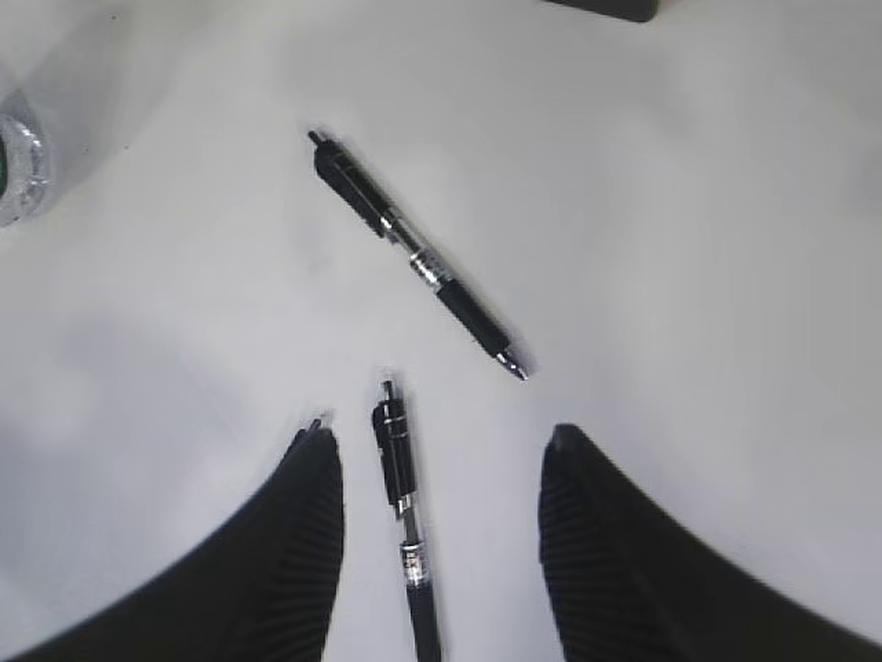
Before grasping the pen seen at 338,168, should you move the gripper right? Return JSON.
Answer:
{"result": false}
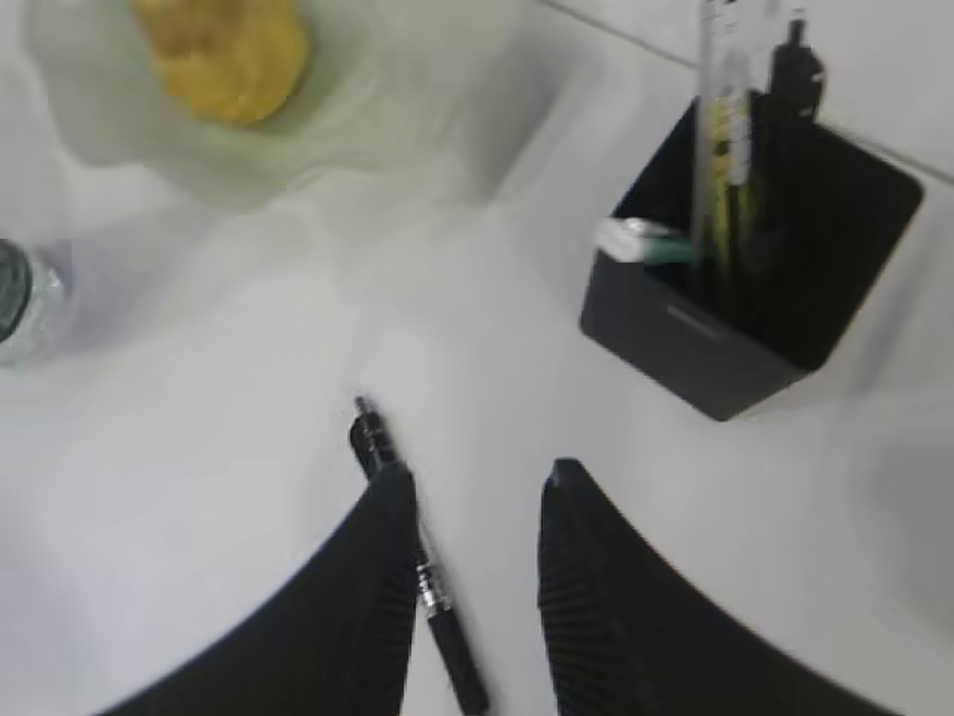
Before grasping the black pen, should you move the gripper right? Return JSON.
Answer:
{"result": false}
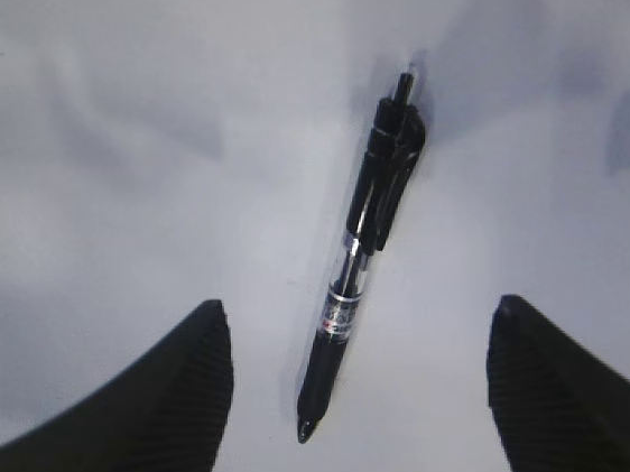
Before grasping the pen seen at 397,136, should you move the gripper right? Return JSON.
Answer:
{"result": true}
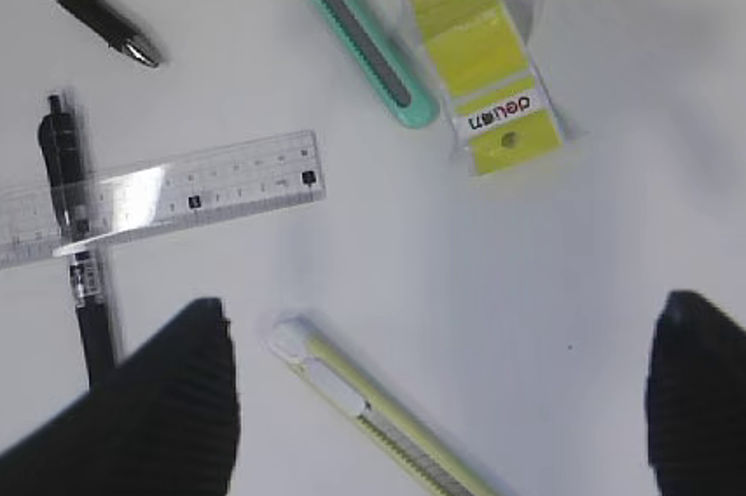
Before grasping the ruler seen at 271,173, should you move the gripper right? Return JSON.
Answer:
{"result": false}
